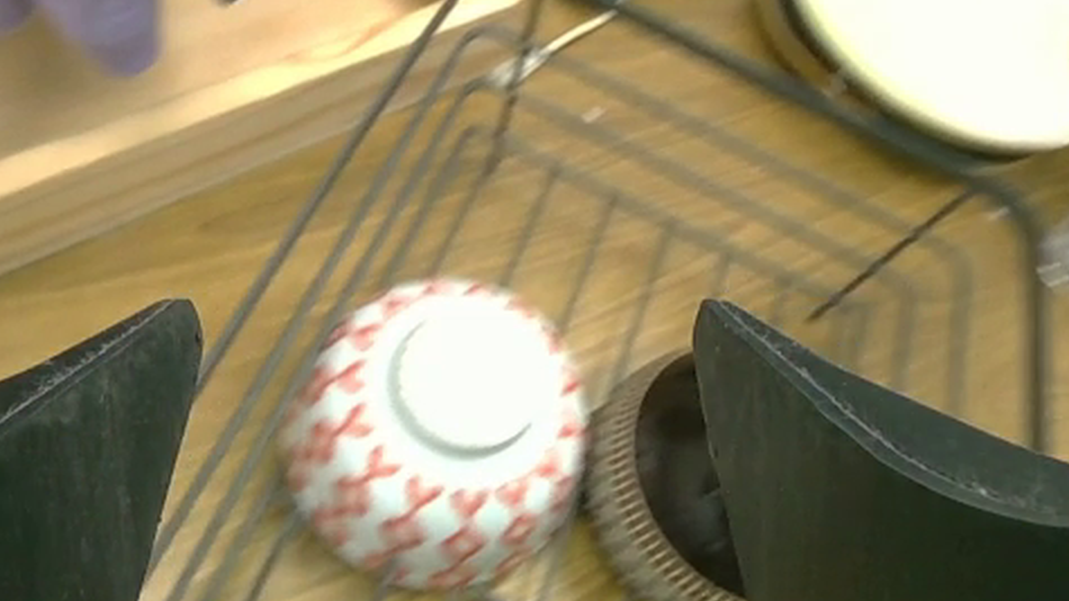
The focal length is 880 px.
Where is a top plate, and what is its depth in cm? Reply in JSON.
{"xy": [944, 1], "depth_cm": 51.4}
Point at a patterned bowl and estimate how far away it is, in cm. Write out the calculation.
Location: (435, 428)
Edges: (370, 569), (515, 300)
Size in pixels = √((515 − 370)² + (569 − 300)²) = 306 px
Physical size ≈ 10.7 cm
Distance from the camera = focal length × physical size / size in pixels = 880 × 10.7 / 306 = 30.8 cm
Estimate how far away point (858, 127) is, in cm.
35.5
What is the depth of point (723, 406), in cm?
13.5
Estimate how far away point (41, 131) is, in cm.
39.3
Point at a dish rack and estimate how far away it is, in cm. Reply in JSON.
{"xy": [514, 163], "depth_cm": 44.9}
